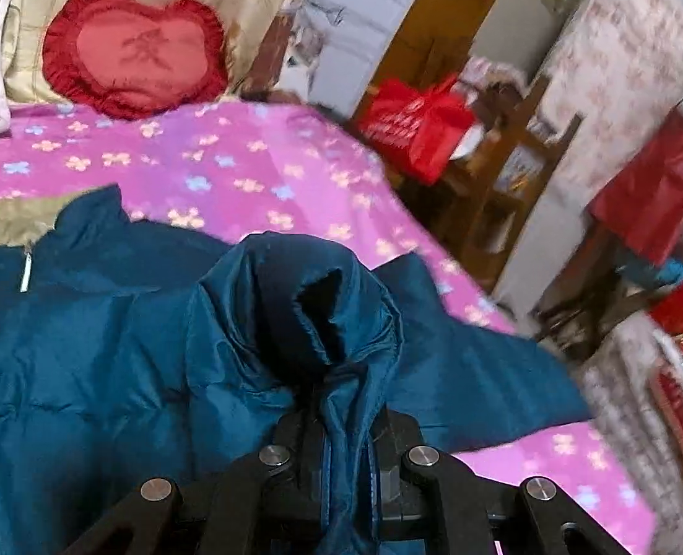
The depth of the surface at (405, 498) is 6.5cm.
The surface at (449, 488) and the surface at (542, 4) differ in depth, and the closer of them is the surface at (449, 488).
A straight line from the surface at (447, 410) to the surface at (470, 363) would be 12.8cm long.
